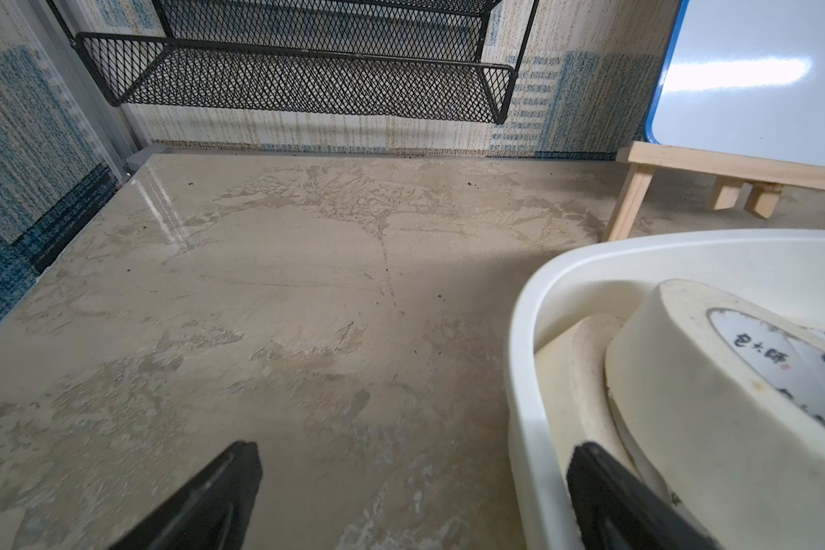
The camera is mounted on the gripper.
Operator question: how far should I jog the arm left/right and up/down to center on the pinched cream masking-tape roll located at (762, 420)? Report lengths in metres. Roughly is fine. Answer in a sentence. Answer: Go 0.09 m to the right and 0.02 m up.
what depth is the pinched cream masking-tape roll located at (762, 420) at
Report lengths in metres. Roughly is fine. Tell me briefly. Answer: Estimated at 0.09 m.
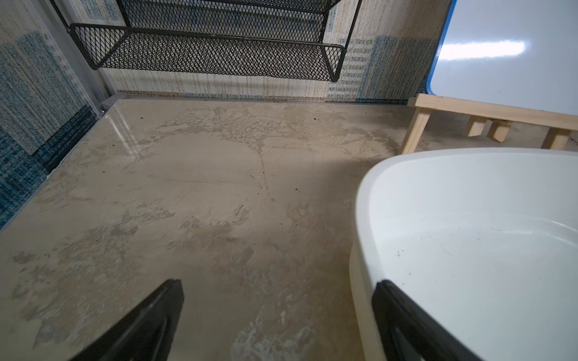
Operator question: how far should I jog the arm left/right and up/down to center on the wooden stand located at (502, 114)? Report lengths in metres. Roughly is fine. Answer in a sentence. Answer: Go 0.26 m to the right and 0.04 m up.
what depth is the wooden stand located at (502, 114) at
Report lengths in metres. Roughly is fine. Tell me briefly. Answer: Estimated at 0.24 m.
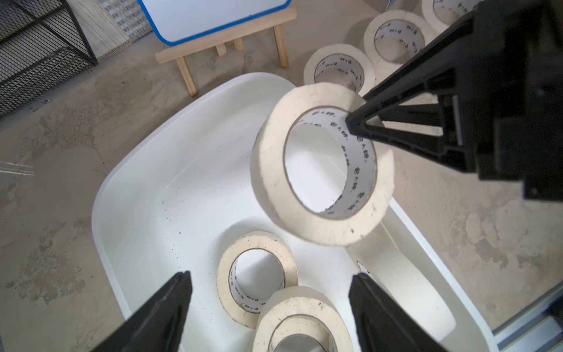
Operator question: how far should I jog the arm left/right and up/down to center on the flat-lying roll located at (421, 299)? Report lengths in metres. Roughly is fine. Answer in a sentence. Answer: Go 0.15 m to the right and 0.11 m down.
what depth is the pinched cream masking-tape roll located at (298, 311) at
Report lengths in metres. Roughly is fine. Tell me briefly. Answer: Estimated at 0.23 m.
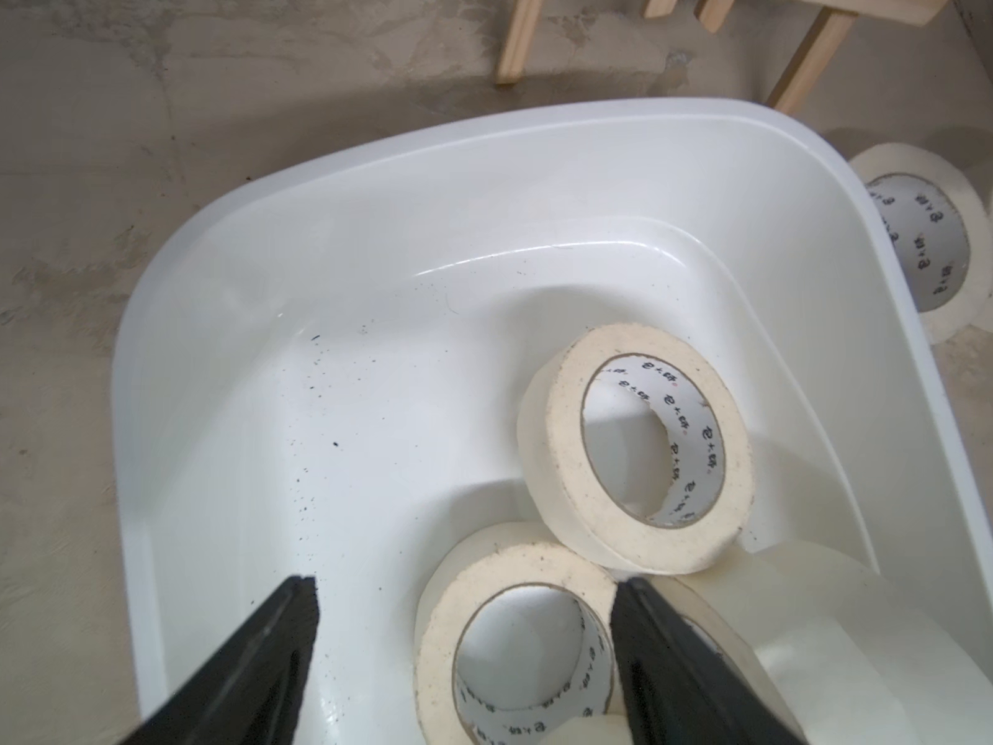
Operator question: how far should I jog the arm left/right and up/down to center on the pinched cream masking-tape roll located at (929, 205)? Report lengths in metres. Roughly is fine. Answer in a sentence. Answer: Go 0.29 m to the right and 0.05 m up.
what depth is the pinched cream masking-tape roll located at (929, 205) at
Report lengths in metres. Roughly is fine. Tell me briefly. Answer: Estimated at 0.26 m.
